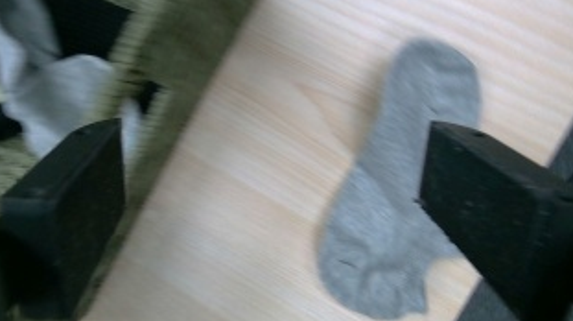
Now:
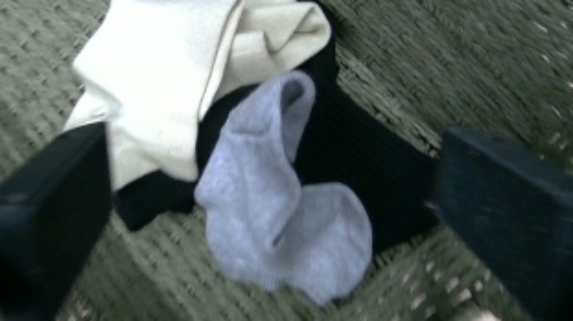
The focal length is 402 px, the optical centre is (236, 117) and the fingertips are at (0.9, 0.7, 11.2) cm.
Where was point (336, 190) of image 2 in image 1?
[83, 60]
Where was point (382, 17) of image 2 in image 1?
out of view
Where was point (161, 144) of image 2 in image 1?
out of view
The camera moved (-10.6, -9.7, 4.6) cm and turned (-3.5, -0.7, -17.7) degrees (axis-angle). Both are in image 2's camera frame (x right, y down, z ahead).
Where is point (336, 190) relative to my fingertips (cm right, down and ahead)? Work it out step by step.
Match in image 1: (83, 60)
Lens distortion: small
Corrected for the turn = (83, 60) rotated by (3.5, 0.7, 17.7) degrees = (115, -8)
Disparity in x = 115 − 336 = -221 px
Pixels from centre = 115 − 236 = -121 px
Depth = (focal length × move right − pixels from centre × move ahead) / disparity = (402 × (-10.6) − (-121) × 4.6) / (-221) = (-4261.2 − (-556.6)) / (-221) = -3704.6 / (-221) = 16.8 cm
Right of the camera = (x − centre x) × depth / focal length = (336 − 236) × 16.8 / 402 = 4.2 cm
Down from the camera = (y − centre y) × depth / focal length = (190 − 117) × 16.8 / 402 = 3.1 cm
Offset = (right, down, depth) − fingertips = (4.2, 3.1, 16.8) − (0.9, 0.7, 11.2) = (3.3, 2.4, 5.6) cm
Between the fingers? no
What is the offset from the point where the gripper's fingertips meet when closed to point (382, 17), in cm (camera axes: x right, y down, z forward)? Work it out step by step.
Match in image 1: out of view, so can't triangulate
Depth by eye ≈ 20.7 cm
Right of the camera = (x − centre x) × depth / focal length = (382 − 236) × 20.7 / 402 = 7.5 cm
Down from the camera = (y − centre y) × depth / focal length = (17 − 117) × 20.7 / 402 = -5.1 cm
Offset = (right, down, depth) − fingertips = (7.5, -5.1, 20.7) − (0.9, 0.7, 11.2) = (6.6, -5.8, 9.5) cm
Between the fingers? no
